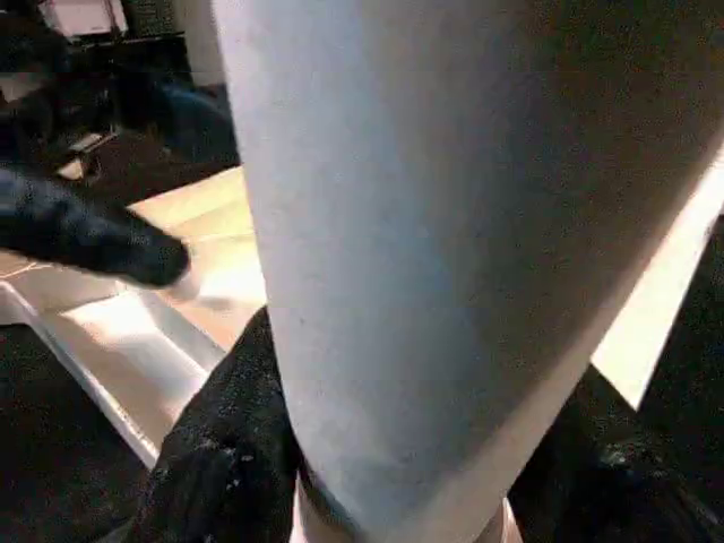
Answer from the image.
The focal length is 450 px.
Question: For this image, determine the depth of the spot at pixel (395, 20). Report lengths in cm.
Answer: about 3.4cm

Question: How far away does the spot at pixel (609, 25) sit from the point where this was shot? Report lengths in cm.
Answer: about 3.3cm

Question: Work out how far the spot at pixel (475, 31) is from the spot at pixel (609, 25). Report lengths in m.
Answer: about 0.010m

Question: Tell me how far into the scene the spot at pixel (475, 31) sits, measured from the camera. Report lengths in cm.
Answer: about 3.3cm

